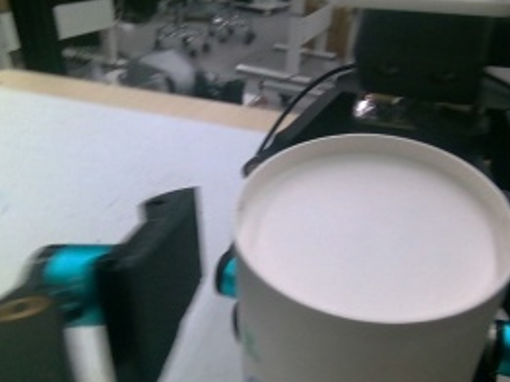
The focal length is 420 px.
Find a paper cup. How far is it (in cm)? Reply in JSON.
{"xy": [381, 229], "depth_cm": 7.0}
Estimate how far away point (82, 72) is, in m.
2.180
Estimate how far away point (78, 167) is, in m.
0.368
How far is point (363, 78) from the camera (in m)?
0.150
